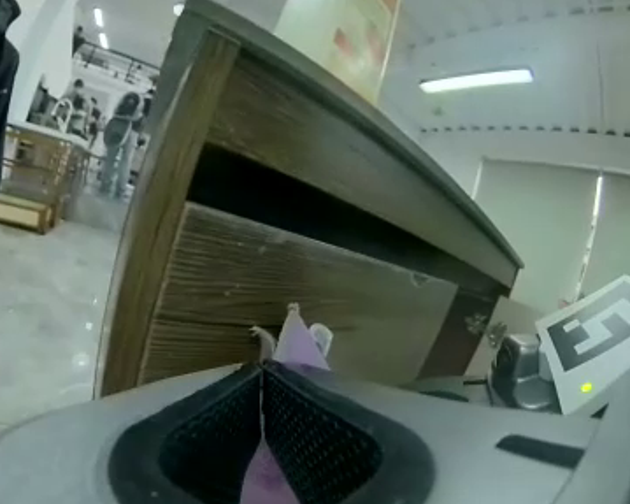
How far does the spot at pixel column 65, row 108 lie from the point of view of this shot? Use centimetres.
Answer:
159.3 centimetres
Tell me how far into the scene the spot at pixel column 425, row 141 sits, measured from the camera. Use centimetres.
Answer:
438.3 centimetres
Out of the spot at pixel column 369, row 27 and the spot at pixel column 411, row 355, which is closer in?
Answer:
The spot at pixel column 369, row 27
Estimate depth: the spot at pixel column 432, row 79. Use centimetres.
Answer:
251.6 centimetres
